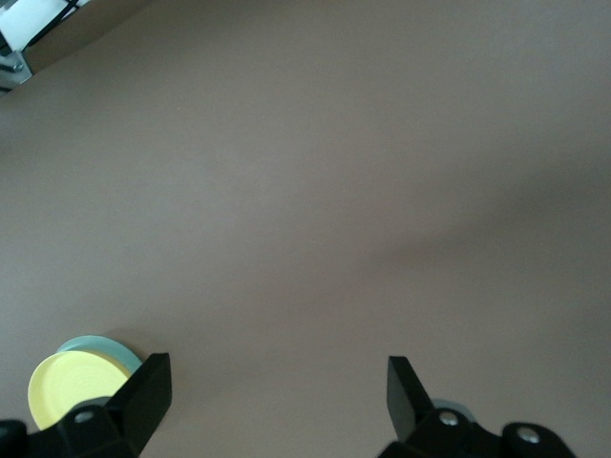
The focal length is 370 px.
Find a yellow plate and give the pixel. Answer not visible if you can't see it. x=68, y=386
Does the photo show a green plate? yes
What's the 3D distance the spot at pixel x=121, y=86 to the spot at pixel x=572, y=146? 58.3 cm
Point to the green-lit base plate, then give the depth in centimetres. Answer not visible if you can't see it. not visible
